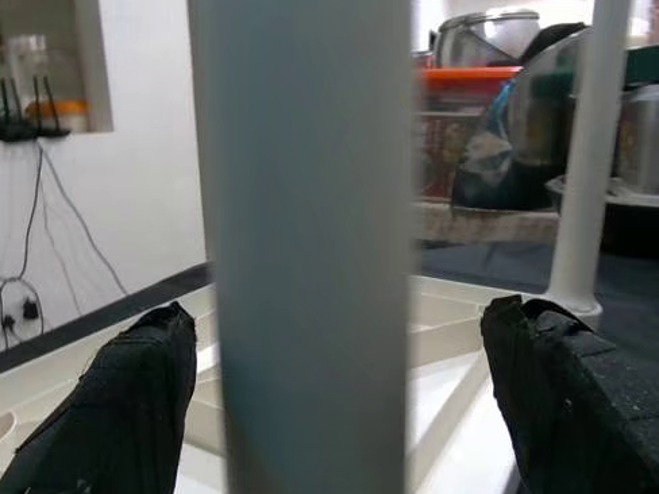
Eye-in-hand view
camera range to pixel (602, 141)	20 in
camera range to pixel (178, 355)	3 in
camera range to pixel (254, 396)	4 in
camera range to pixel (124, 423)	3 in
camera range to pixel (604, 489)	3 in
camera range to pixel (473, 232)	41 in
